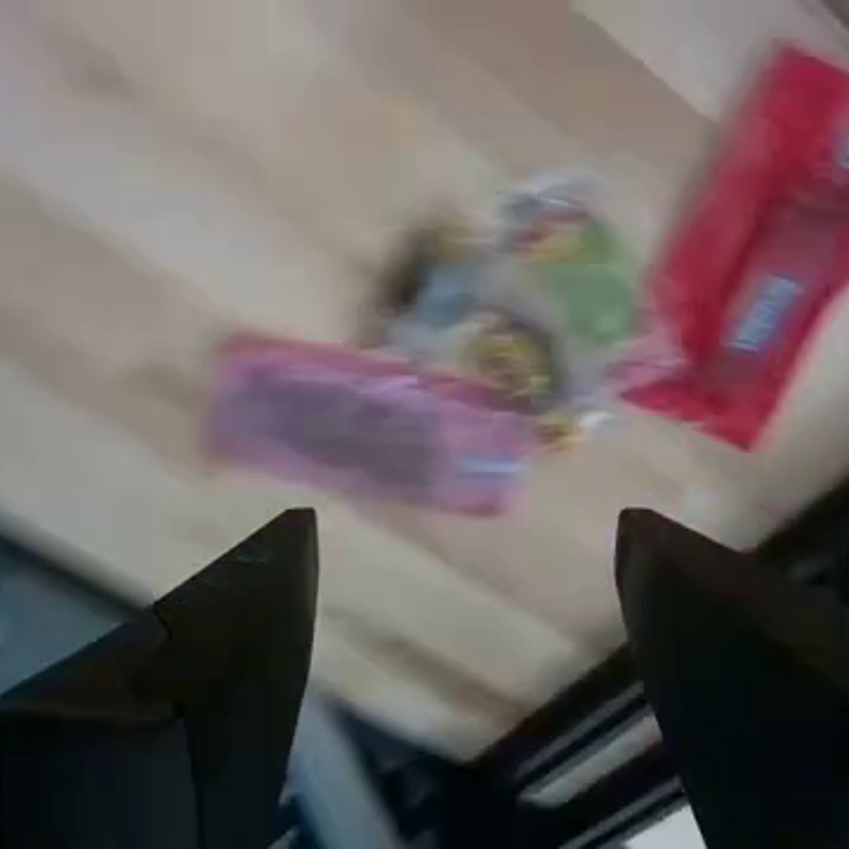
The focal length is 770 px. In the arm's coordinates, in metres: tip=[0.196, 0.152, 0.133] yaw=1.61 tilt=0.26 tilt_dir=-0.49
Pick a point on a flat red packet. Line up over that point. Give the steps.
Flat red packet: pixel (791, 237)
Spot straight below the gripper: (514, 224)
Gap right in the image ≈ 0.078 m
Gap up in the image ≈ 0.000 m
Image right, in the arm's axes = (cos(yaw), sin(yaw)) = (cos(1.61), sin(1.61)) = (-0.039, 0.999)
Image up, in the arm's axes = (-sin(yaw), cos(yaw)) = (-0.999, -0.039)
Move = gap right × image right + gap up × image up = 0.078 × (-0.039, 0.999) + 0.000 × (-0.999, -0.039) = (-0.003, 0.078) m
Target = tip + move = (0.196, 0.152) + (-0.003, 0.078) = (0.193, 0.230) m
Length of the move = √((-0.003)² + 0.078²) = 0.078 m
Lined up already (within 0.02 m)? 0.078 ≥ 0.02, so no
